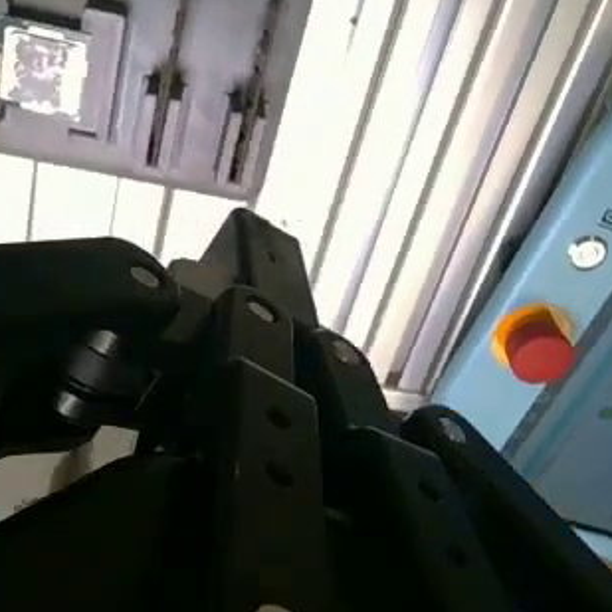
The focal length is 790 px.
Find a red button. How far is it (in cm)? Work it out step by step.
Position in the image: (537, 347)
Opposite edges: (519, 323), (556, 379)
Size in pixels = sqrt((556 - 519)**2 + (379 - 323)**2) = 67 px
True size ~ 3.1 cm
Distance from the camera = focal length * true size / size in pixels = 790 * 3.1 / 67 = 36.6 cm
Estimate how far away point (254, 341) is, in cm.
10.6
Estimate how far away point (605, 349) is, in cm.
37.9
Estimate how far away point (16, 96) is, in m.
0.33
